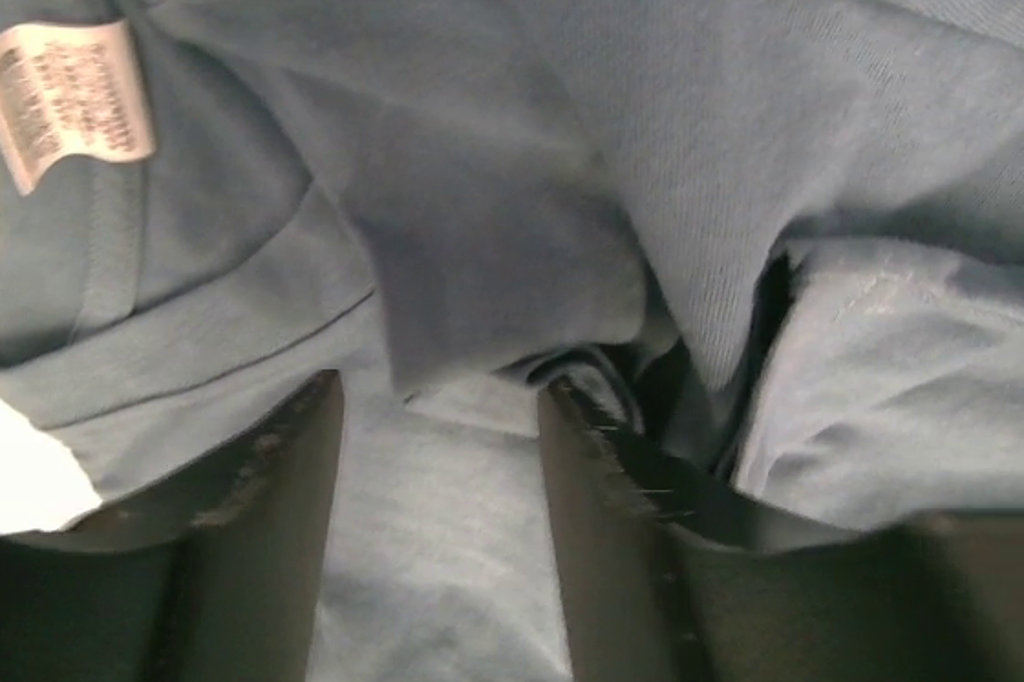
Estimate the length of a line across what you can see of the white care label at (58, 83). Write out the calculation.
True size ≈ 2.5 cm
Edges: (43, 22), (77, 155)
Size in the image = √((77 - 43)² + (155 - 22)²) = 137 px
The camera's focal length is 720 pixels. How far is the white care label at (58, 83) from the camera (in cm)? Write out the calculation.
Distance from the camera = focal length · true size / size in the image = 720 · 2.5 / 137 = 13.1 cm
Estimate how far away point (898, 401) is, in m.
0.163
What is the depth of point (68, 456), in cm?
20.1
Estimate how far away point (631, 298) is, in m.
0.129
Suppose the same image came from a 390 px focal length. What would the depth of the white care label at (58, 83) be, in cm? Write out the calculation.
Distance from the camera = focal length · true size / size in the image = 390 · 2.5 / 137 = 7.1 cm
